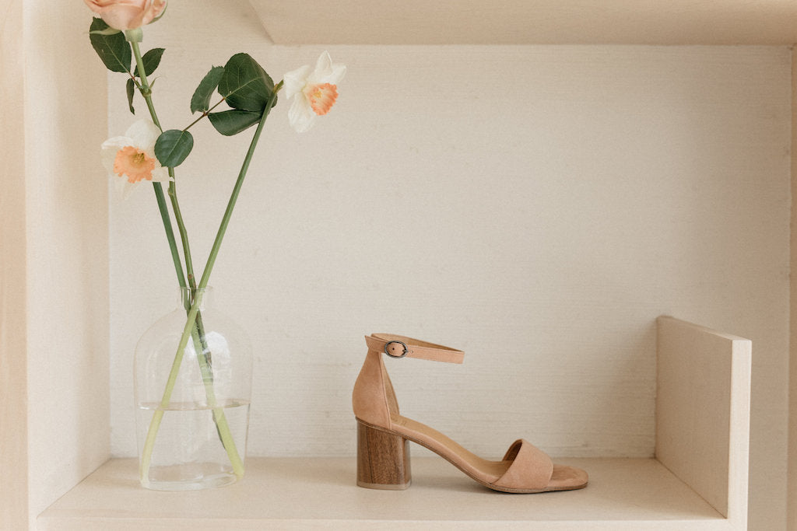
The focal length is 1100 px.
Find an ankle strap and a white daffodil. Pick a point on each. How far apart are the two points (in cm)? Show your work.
Ankle strap: pixel (412, 347), depth ≈ 105.1 cm
White daffodil: pixel (312, 91), depth ≈ 102.4 cm
Difference across the image ≈ 25.9 cm
Depth difference = 105.1 - 102.4 = 2.7 cm
Distance = √(difference across the image² + depth difference²) = √(25.9² + 2.7²) = 26.0 cm
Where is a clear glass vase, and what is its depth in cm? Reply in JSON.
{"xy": [193, 398], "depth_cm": 105.7}
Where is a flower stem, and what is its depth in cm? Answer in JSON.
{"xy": [194, 310], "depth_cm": 104.9}
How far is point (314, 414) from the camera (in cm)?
120.1
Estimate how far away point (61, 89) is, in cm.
104.6
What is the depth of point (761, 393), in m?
1.188
